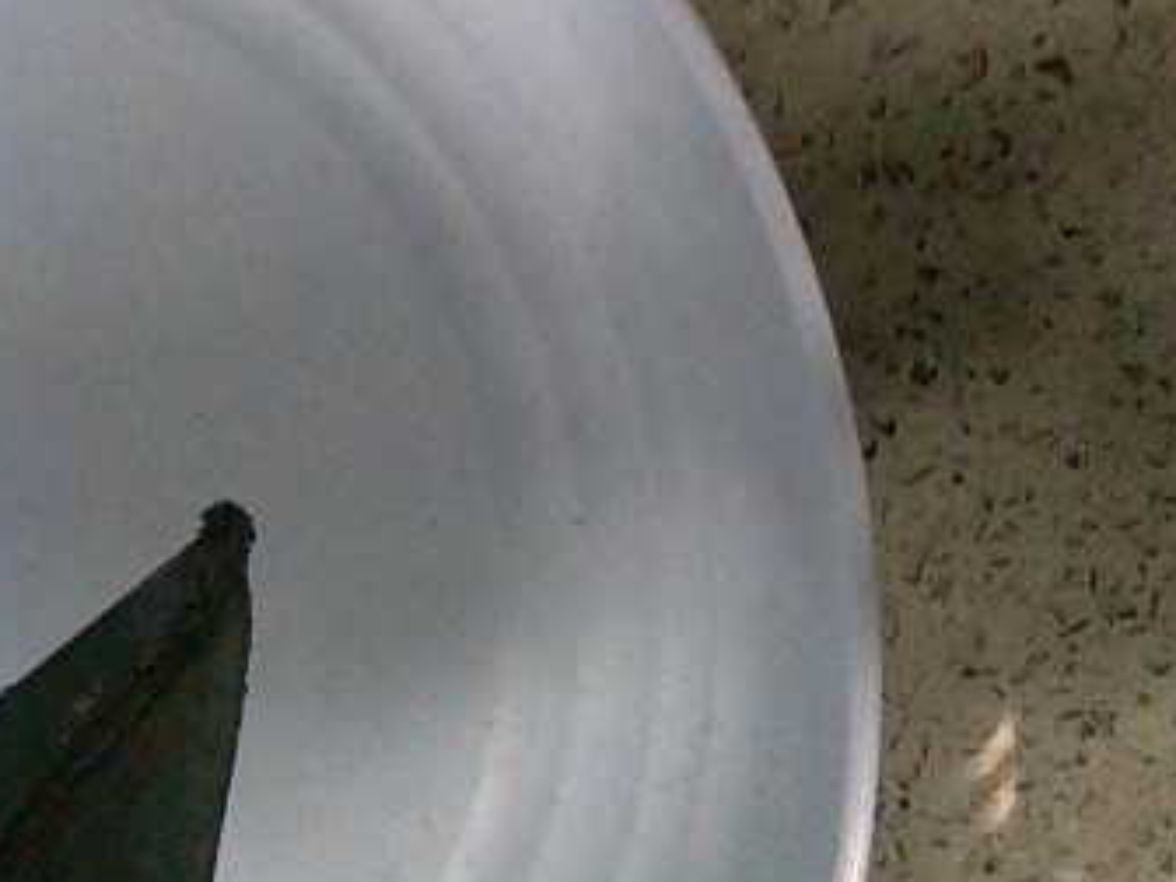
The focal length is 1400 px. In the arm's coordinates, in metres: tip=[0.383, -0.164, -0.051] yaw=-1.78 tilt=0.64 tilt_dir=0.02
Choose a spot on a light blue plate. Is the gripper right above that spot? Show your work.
Light blue plate: at (110, 313)
Spot straight below the gripper: (765, 542)
Offset right in the image ≈ -0.073 m
Offset up in the image ≈ 0.020 m
Image right, in the arm's axes = (cos(yaw), sin(yaw)) = (cos(-1.78), sin(-1.78)) = (-0.208, -0.978)
Image up, in the arm's axes = (-sin(yaw), cos(yaw)) = (0.978, -0.208)
Move = offset right * image right + offset up * image up = -0.073 * (-0.208, -0.978) + 0.020 * (0.978, -0.208) = (0.035, 0.067) m
Target = tip + move = (0.383, -0.164) + (0.035, 0.067) = (0.418, -0.097) m
Length of the move = sqrt(0.035^2 + 0.067^2) = 0.076 m
Lined up (within 0.02 m)? 0.076 >= 0.02, so no
